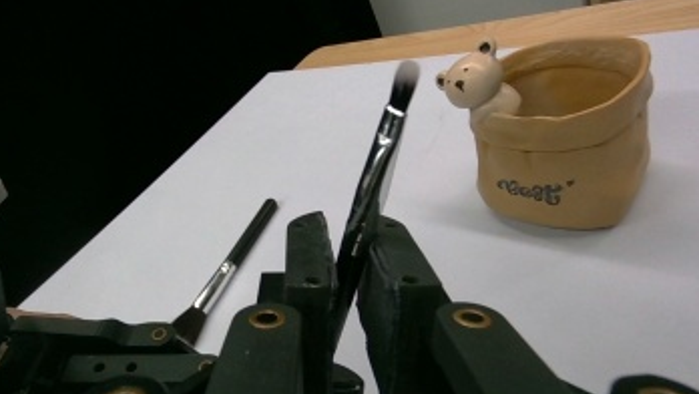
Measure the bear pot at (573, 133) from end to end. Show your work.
True size ≈ 9.8 cm
Opposite edges: (541, 44), (564, 228)
Size in the image = √((564 − 541)² + (228 − 44)²) = 185 px
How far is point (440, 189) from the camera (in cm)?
30.5
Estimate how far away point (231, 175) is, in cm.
47.9
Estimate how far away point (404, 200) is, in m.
0.32
